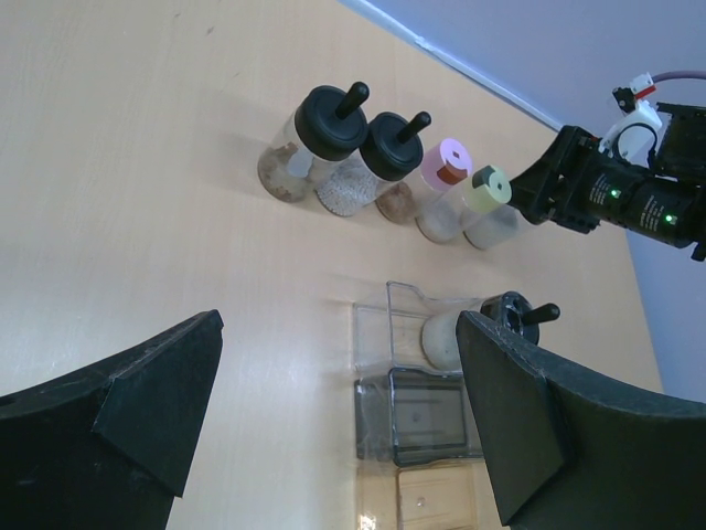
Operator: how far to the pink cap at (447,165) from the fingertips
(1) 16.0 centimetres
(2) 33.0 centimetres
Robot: 2
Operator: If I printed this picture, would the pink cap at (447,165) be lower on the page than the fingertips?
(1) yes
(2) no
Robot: 2
